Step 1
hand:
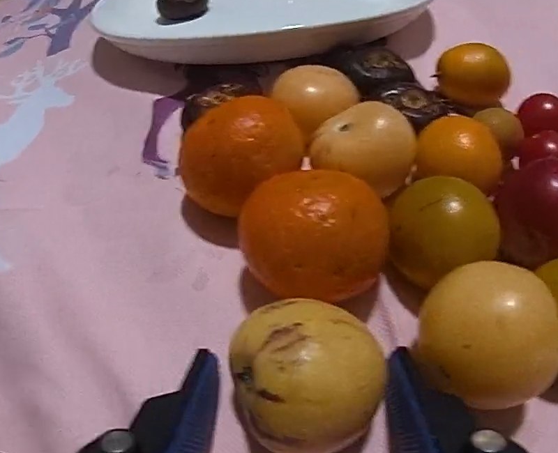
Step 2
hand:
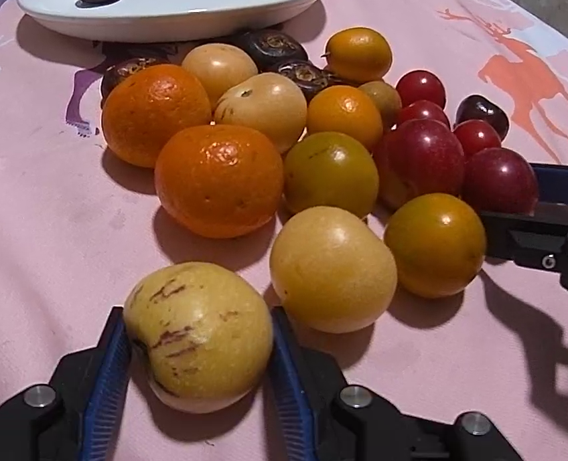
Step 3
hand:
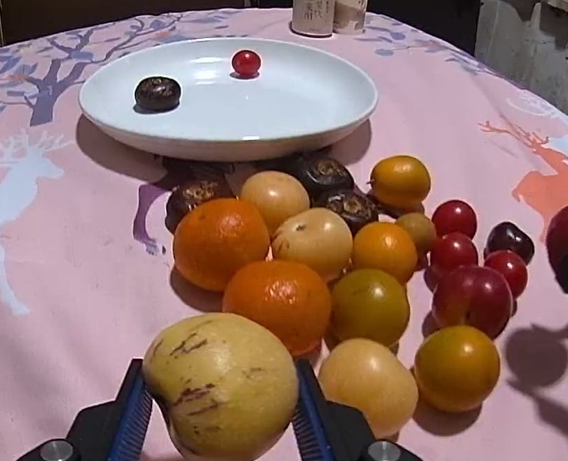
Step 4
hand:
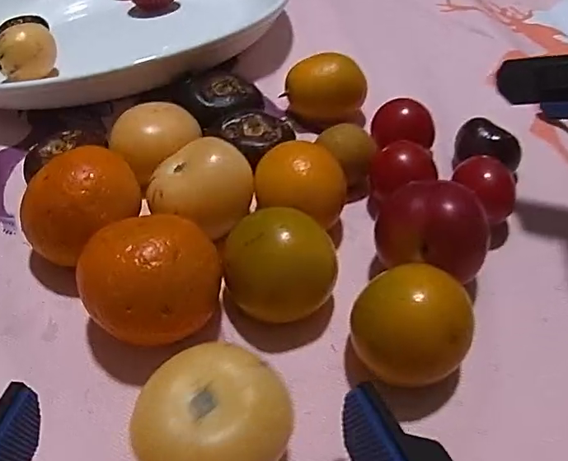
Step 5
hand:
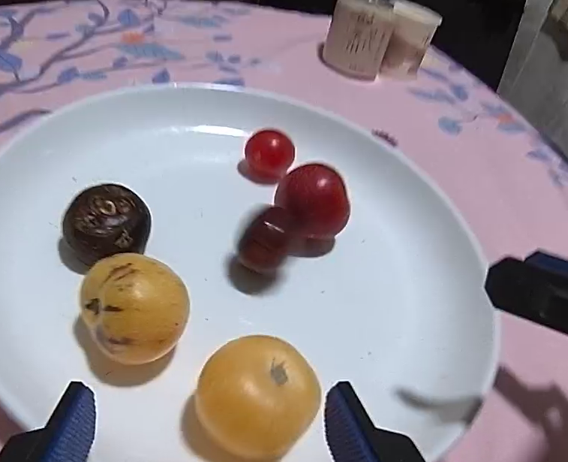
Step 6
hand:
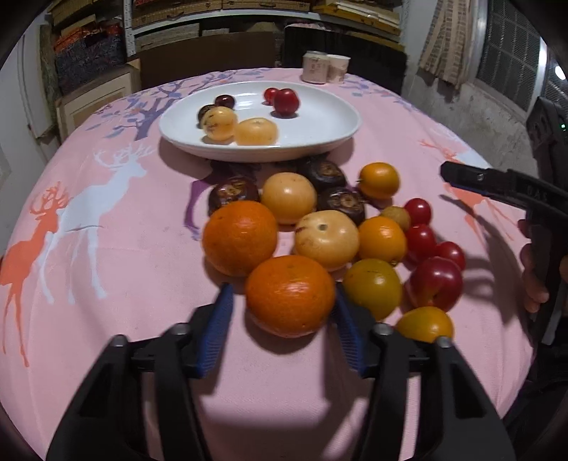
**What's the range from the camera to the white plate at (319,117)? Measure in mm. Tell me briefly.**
284 mm.

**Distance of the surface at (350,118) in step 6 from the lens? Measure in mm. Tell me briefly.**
Depth: 245 mm.

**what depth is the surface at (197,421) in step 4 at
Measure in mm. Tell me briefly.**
The surface at (197,421) in step 4 sits about 112 mm away.

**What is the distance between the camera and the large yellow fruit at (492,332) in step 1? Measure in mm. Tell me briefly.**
Estimated at 86 mm.

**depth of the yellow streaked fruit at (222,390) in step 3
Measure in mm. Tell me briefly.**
The camera is 89 mm from the yellow streaked fruit at (222,390) in step 3.

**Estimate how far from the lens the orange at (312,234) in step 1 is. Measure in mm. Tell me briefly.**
Roughly 115 mm from the viewpoint.

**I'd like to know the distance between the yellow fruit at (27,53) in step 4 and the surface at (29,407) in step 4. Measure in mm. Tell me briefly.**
235 mm or so.

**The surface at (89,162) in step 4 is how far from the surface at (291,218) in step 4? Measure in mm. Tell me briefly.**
About 76 mm, straight-line.

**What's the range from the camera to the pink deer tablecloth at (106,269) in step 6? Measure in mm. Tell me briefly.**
Close to 117 mm.

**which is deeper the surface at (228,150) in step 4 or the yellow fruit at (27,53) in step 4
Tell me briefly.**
The yellow fruit at (27,53) in step 4 is more distant.

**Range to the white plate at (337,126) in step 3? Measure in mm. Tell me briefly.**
Looks like 284 mm.

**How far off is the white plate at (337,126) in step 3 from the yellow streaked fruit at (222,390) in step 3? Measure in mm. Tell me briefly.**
Just about 227 mm.

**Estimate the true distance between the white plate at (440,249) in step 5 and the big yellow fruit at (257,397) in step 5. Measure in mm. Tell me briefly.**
Best guess: 155 mm.

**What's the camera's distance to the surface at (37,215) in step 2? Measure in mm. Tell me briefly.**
Maybe 145 mm.

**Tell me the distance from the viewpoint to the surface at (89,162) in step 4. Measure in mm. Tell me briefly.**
Approximately 171 mm.

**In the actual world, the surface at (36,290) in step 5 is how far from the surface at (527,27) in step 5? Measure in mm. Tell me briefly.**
1877 mm

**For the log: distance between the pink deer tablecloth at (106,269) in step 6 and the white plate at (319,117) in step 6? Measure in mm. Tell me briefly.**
Close to 314 mm.

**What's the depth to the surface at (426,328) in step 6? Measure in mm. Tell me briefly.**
The camera is 88 mm from the surface at (426,328) in step 6.

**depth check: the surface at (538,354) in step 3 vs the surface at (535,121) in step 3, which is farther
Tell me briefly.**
My answer is the surface at (535,121) in step 3.

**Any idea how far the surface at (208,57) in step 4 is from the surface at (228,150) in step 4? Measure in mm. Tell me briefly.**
Best guess: 92 mm.

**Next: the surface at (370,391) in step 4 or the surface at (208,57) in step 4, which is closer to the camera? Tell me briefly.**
Pretty sure it's the surface at (370,391) in step 4.

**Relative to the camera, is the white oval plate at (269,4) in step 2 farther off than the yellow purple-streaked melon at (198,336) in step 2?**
yes

